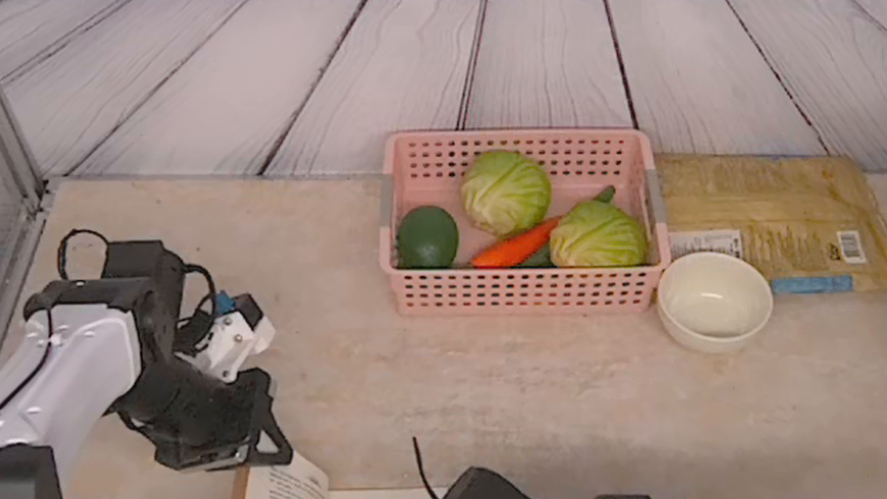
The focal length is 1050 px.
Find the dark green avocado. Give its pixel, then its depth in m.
(427, 237), 1.125 m
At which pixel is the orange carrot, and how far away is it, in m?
(506, 252), 1.141 m
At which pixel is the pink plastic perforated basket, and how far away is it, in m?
(419, 169), 1.210 m
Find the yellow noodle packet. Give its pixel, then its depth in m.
(817, 225), 1.163 m
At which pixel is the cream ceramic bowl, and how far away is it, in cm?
(708, 301), 108.2 cm
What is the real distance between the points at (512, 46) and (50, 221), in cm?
57.0
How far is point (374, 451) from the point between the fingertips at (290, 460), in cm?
12.4
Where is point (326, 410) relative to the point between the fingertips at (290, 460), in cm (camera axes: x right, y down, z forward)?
1.3, -2.3, 13.4
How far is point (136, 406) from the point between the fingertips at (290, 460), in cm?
17.9
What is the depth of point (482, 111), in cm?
120.1
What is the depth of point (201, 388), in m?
0.80
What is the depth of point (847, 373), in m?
1.06
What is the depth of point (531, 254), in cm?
113.9
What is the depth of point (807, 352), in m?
1.08
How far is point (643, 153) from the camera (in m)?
1.16
